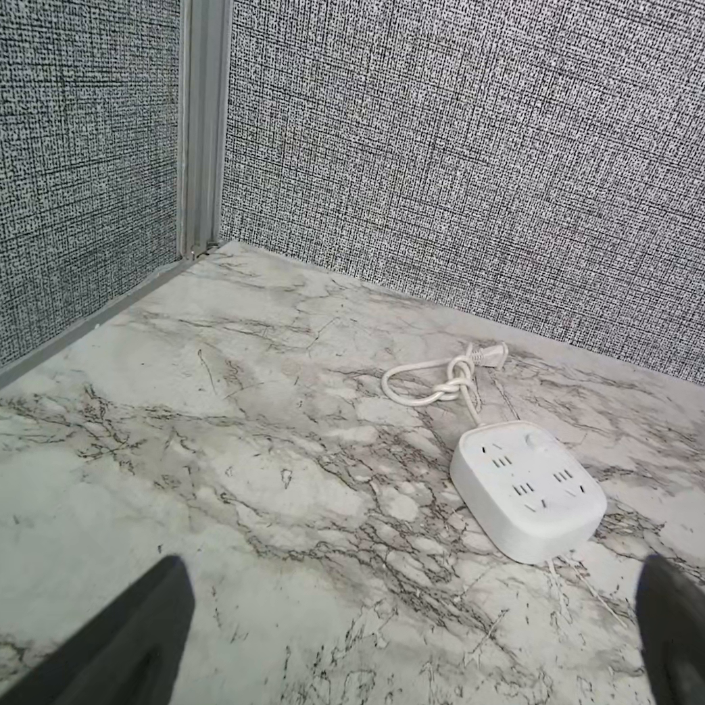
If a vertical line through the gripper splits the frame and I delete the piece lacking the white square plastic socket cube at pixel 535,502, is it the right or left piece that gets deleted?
Left.
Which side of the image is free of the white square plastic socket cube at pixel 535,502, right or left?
Left.
